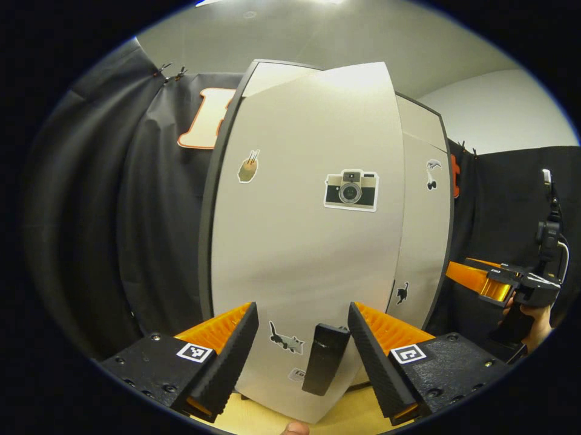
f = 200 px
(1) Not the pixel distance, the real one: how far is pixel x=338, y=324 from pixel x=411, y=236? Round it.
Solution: 25 centimeters
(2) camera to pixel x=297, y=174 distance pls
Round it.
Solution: 20 centimeters
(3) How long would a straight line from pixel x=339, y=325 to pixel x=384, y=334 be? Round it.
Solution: 9 centimeters
